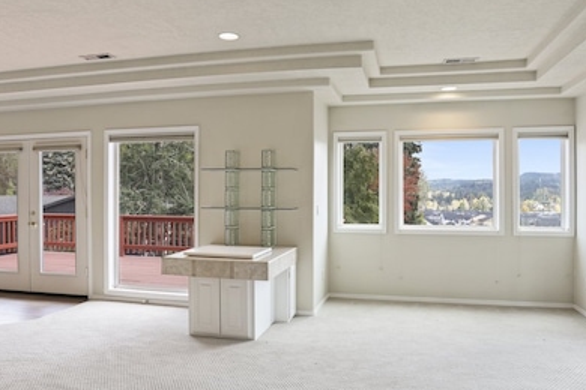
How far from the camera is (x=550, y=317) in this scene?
17.4 feet

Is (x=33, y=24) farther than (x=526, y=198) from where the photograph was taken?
No

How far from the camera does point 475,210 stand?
239 inches

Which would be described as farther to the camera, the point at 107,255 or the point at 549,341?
the point at 107,255

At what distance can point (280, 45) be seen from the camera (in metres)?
4.39

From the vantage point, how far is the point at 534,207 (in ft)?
19.4

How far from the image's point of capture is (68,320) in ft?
16.6

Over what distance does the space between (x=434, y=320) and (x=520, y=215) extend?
5.87 ft

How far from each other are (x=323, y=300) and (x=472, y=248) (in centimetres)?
188

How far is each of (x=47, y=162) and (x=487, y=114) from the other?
5485 millimetres

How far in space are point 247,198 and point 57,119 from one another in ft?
8.98

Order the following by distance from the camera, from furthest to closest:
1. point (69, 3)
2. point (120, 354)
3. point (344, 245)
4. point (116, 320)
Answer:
point (344, 245), point (116, 320), point (120, 354), point (69, 3)

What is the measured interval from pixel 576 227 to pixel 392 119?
94.5 inches

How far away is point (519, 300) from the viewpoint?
5.85 meters

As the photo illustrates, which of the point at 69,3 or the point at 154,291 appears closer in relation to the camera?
the point at 69,3

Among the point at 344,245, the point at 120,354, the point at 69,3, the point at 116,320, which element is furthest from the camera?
the point at 344,245

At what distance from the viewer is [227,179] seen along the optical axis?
18.0 feet

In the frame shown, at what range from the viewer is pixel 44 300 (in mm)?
5981

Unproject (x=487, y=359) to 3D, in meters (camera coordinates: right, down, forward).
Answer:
(1.55, 1.31, 3.97)

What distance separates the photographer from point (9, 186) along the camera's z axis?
6.46 metres

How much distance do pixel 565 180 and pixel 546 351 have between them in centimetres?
244

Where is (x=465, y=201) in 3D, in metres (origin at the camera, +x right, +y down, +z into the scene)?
(2.10, 0.09, 6.11)

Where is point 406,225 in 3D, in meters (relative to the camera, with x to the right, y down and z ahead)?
(1.40, 0.39, 6.19)
